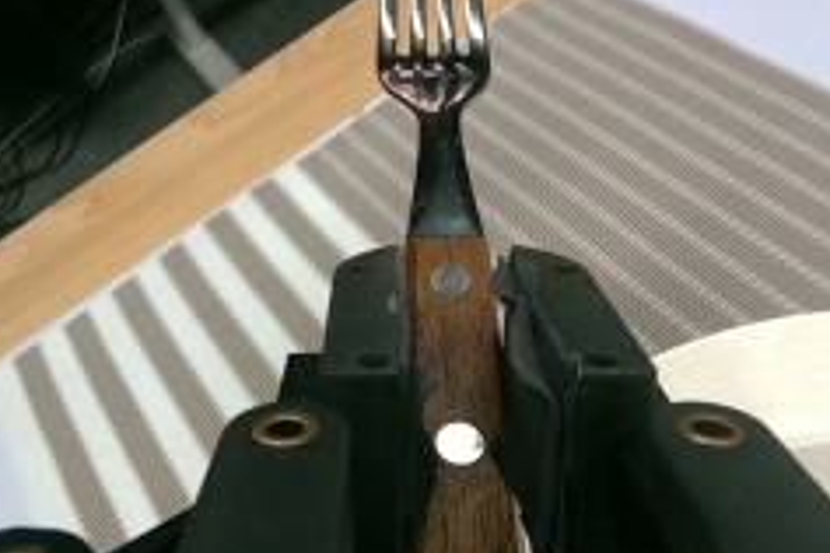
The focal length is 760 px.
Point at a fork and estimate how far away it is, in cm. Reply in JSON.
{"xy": [436, 75], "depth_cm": 14.8}
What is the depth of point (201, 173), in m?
0.34
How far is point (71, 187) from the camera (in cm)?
138.7
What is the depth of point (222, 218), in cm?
30.0
